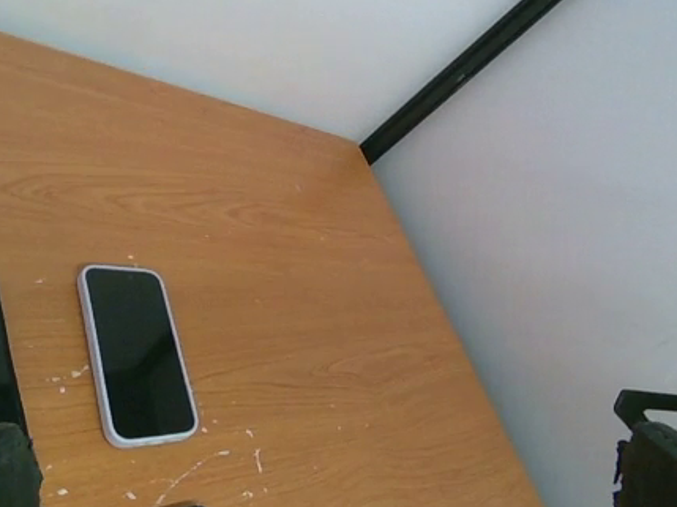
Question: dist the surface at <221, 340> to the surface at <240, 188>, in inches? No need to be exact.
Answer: 8 inches.

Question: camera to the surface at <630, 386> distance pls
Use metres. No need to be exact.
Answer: 0.77 metres.

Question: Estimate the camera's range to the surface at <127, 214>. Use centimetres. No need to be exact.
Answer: 57 centimetres.

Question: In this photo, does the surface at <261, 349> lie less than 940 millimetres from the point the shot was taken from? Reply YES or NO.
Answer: YES.

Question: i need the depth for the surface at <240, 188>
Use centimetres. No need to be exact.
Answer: 72 centimetres.

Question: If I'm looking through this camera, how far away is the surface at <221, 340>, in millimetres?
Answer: 568 millimetres.

